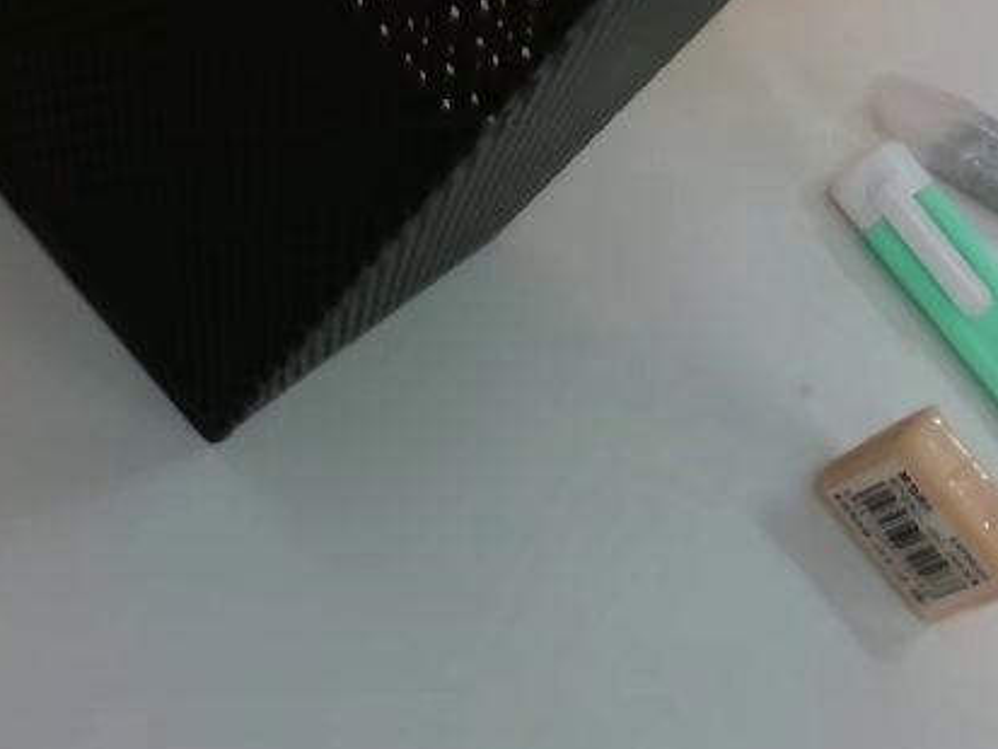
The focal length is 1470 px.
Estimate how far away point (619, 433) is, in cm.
24.7
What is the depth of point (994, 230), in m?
0.30
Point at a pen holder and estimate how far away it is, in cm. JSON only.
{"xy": [276, 138], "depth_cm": 16.9}
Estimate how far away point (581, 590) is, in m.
0.23
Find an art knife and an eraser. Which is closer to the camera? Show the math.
Art knife: at (975, 308), depth ≈ 27.8 cm
Eraser: at (931, 513), depth ≈ 24.4 cm
Depths: 24.4 < 27.8
Closer to the camera: eraser
